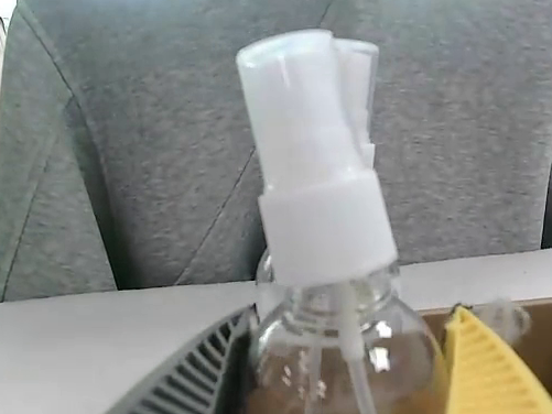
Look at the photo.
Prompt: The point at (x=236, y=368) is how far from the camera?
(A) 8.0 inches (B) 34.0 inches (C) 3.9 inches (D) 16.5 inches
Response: C

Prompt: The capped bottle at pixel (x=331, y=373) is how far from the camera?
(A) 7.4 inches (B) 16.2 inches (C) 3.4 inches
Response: C

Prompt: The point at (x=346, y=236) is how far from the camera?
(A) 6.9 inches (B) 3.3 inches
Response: B

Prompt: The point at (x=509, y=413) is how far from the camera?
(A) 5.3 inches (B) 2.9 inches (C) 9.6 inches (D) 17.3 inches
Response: B

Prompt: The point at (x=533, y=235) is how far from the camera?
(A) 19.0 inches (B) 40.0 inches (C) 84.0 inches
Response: A

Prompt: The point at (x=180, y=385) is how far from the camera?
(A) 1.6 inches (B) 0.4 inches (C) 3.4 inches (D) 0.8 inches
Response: C

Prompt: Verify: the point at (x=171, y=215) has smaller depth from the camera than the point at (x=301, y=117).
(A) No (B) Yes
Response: A

